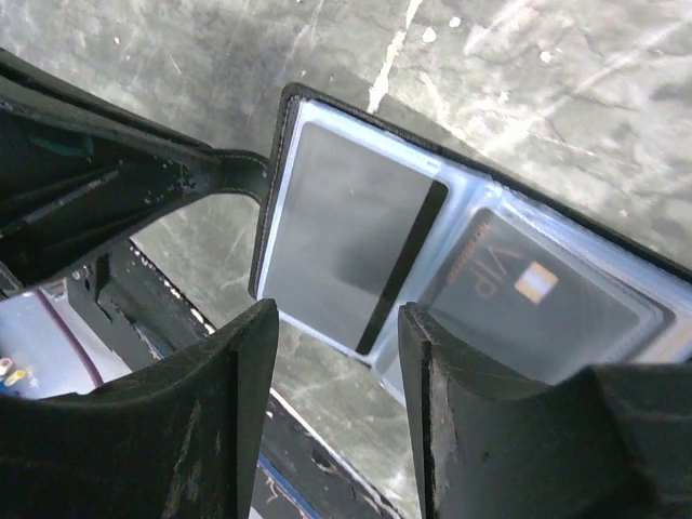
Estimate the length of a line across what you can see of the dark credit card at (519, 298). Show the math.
Real span ≈ 5.4 cm
Opposite edges: (449, 258), (608, 349)
Span in the image = √((608 - 449)² + (349 - 258)²) = 183 px
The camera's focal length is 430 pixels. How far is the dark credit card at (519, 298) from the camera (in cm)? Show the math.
Depth = focal length × real span / span in the image = 430 × 5.4 / 183 = 12.7 cm
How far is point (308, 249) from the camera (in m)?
0.168
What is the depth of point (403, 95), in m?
0.143
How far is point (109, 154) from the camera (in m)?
0.140
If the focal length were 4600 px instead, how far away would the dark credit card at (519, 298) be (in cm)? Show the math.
Depth = focal length × real span / span in the image = 4600 × 5.4 / 183 = 135.7 cm
